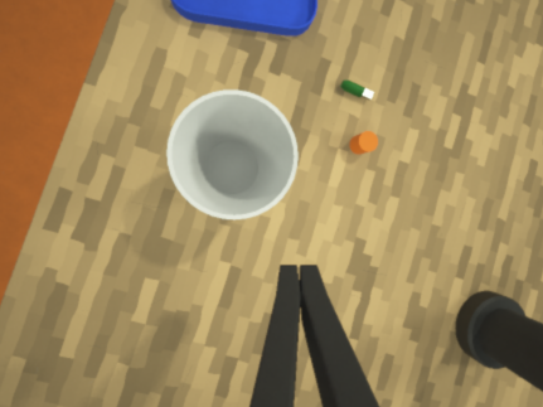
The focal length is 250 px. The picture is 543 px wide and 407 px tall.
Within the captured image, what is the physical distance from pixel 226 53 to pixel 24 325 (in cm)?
34.1

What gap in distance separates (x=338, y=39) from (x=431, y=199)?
0.747 feet

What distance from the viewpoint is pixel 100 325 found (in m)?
0.259

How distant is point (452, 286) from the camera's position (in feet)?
1.084

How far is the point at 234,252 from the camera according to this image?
0.279m

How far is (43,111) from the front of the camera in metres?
0.797

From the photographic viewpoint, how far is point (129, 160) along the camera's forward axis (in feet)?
0.834

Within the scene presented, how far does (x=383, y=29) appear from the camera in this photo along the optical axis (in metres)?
0.296

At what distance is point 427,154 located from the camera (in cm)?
31.5

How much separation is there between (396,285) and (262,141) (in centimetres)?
24.1

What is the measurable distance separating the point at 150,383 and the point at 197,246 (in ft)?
0.486

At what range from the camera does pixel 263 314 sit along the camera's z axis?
288 millimetres

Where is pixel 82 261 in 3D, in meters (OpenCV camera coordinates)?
(-0.189, 0.057, 0.252)

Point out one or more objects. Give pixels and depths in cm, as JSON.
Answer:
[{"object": "cup", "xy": [232, 154], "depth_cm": 26.8}, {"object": "cap", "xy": [363, 143], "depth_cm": 27.5}, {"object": "plug", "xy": [357, 90], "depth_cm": 28.2}]

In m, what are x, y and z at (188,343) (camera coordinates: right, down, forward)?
(-0.089, 0.148, 0.275)
